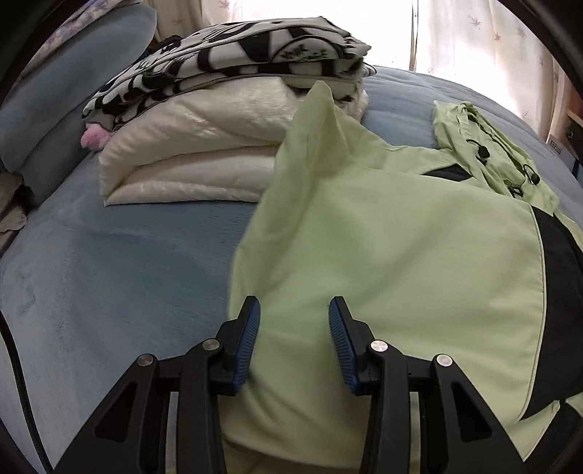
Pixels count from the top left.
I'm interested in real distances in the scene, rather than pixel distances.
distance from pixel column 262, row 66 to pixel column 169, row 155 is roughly 10.7 centimeters
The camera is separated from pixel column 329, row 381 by 8.9 centimeters.
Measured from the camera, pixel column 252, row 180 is 16.3 centimeters away.
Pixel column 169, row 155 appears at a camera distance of 16.4 centimeters.
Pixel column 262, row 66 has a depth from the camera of 12.1 centimeters.
